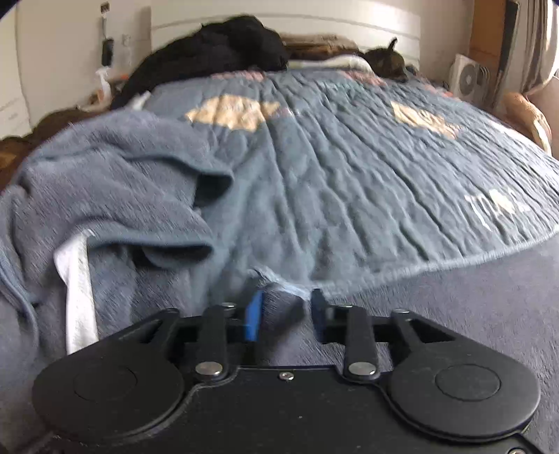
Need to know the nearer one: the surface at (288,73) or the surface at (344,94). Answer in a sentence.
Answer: The surface at (344,94) is closest.
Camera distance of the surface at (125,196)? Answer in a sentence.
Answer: The depth is 5.6 inches.
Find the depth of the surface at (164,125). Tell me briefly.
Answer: Roughly 8.8 inches.
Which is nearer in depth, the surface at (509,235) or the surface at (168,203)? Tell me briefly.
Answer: Looks like the surface at (168,203).
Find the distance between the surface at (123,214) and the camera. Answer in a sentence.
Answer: It's 5.4 inches away.
